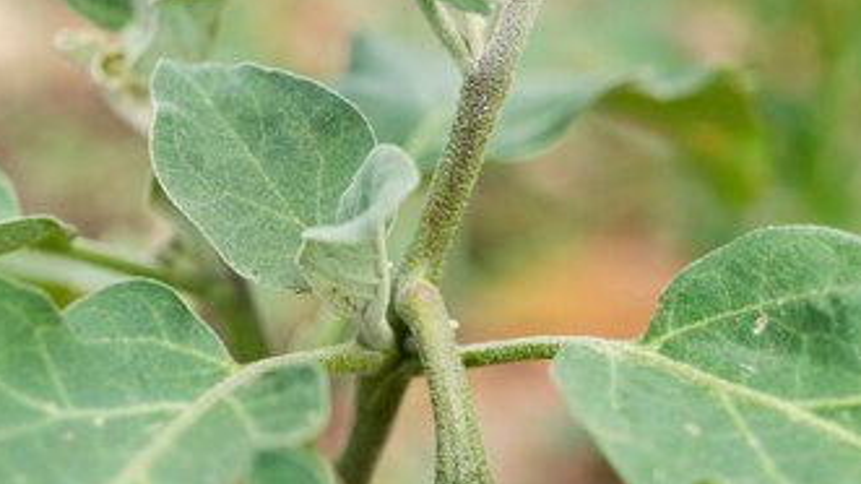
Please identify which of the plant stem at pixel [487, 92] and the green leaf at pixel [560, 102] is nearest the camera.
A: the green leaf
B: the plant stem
B
